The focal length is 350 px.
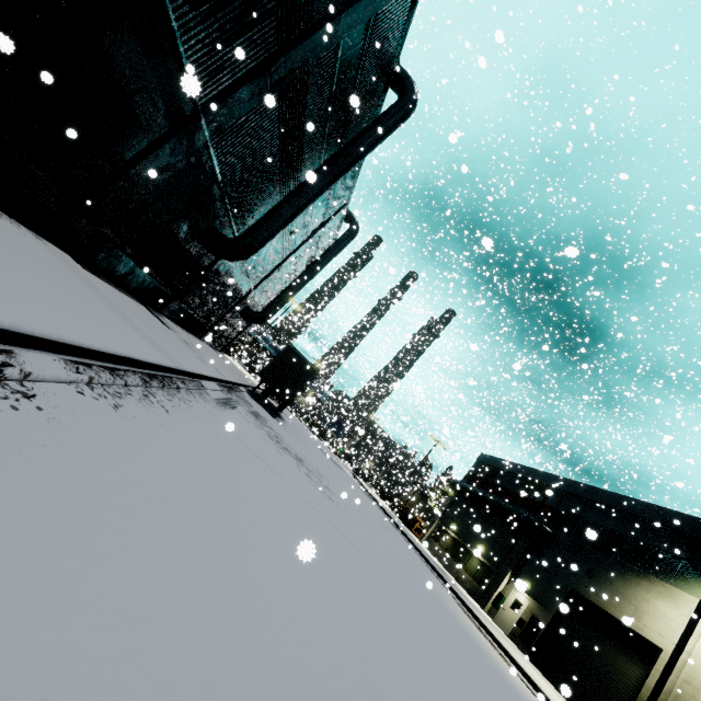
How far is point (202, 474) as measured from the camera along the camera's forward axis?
455cm

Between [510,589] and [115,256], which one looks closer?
[115,256]

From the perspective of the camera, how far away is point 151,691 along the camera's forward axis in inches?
68.0

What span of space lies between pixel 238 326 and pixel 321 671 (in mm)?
29222

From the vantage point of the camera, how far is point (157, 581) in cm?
236

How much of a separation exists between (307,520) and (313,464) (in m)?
10.5

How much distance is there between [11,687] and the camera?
1.31m

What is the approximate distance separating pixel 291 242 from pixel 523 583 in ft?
74.3

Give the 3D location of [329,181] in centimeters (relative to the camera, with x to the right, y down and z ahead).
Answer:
(-94, -742, 1537)

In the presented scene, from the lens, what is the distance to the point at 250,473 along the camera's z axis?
21.4 ft

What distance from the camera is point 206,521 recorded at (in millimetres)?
3582

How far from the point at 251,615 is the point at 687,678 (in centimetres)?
2108

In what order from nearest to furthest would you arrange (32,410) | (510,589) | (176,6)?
(32,410), (176,6), (510,589)

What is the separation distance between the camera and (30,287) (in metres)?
4.43

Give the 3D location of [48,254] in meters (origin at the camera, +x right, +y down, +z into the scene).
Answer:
(-6.15, -1.95, 7.15)

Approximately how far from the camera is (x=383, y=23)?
1286cm

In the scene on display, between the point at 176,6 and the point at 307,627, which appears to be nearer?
the point at 307,627

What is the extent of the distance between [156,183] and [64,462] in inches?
391

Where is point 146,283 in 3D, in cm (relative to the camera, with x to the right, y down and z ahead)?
(-795, -262, 1363)

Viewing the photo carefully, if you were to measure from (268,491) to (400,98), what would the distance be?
18.1 meters

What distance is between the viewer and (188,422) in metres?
6.16

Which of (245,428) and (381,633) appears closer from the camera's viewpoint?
(381,633)

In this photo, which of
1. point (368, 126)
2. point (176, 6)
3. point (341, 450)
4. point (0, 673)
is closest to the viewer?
point (0, 673)
